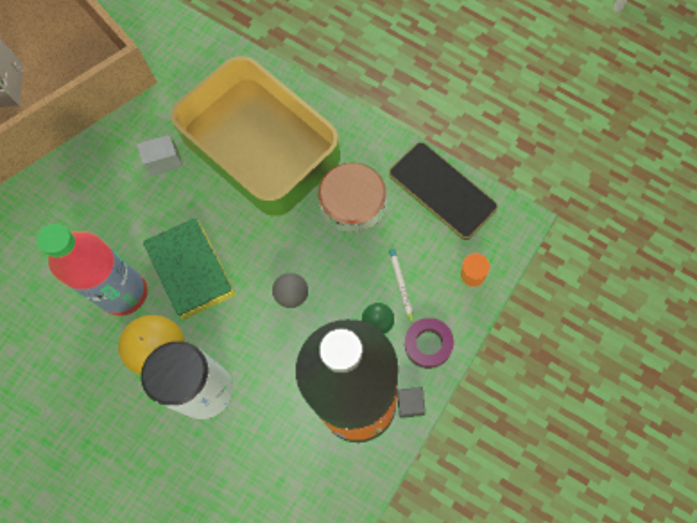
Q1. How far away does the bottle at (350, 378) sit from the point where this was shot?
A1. Around 53.7 cm.

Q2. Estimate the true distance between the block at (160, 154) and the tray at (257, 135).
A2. Roughly 12.3 cm in a straight line.

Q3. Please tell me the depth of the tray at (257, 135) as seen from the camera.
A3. Its depth is about 93.2 cm.

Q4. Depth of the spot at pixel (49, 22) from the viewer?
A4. It's 100.6 cm away.

